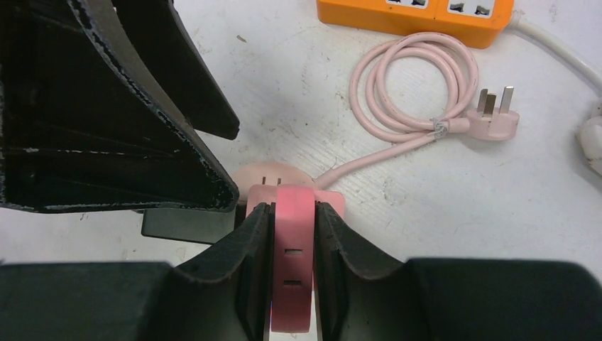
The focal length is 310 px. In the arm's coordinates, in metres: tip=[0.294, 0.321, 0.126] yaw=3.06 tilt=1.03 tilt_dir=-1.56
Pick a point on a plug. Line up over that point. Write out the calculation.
Plug: at (494, 121)
Where the gripper would land: (292, 207)
Gap right in the picture: about 0.138 m
Gap up in the picture: about 0.066 m
Picture right, in the arm's axes = (cos(yaw), sin(yaw)) = (cos(3.06), sin(3.06)) = (-0.997, 0.082)
Picture up, in the arm's axes = (-sin(yaw), cos(yaw)) = (-0.082, -0.997)
Move = gap right * picture right + gap up * picture up = 0.138 * (-0.997, 0.082) + 0.066 * (-0.082, -0.997) = (-0.143, -0.054) m
Target = tip + move = (0.294, 0.321) + (-0.143, -0.054) = (0.151, 0.267) m
Distance to move = sqrt((-0.143)^2 + (-0.054)^2) = 0.153 m
Lined up before the move (within 0.02 m)? 0.153 >= 0.02, so no
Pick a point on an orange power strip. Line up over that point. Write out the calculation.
Orange power strip: at (473, 20)
Where the gripper would land: (292, 207)
Gap right in the picture: about 0.129 m
Gap up in the picture: about 0.149 m
Picture right, in the arm's axes = (cos(yaw), sin(yaw)) = (cos(3.06), sin(3.06)) = (-0.997, 0.082)
Picture up, in the arm's axes = (-sin(yaw), cos(yaw)) = (-0.082, -0.997)
Move = gap right * picture right + gap up * picture up = 0.129 * (-0.997, 0.082) + 0.149 * (-0.082, -0.997) = (-0.141, -0.138) m
Target = tip + move = (0.294, 0.321) + (-0.141, -0.138) = (0.153, 0.183) m
Distance to move = sqrt((-0.141)^2 + (-0.138)^2) = 0.197 m
Lined up before the move (within 0.02 m)? 0.197 >= 0.02, so no
